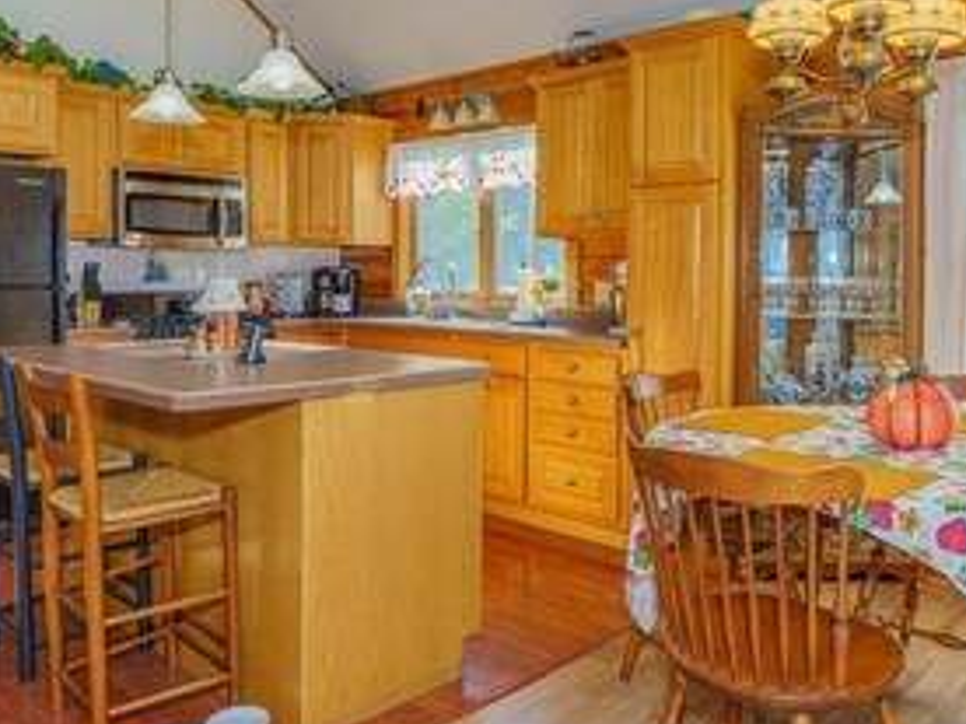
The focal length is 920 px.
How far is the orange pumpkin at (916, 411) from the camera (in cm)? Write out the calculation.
Edges: (864, 413), (958, 413)
Physical size: about 23.4 cm
Apparent size = 958 - 864 = 94 px
Depth = focal length * physical size / apparent size = 920 * 23.4 / 94 = 229.0 cm
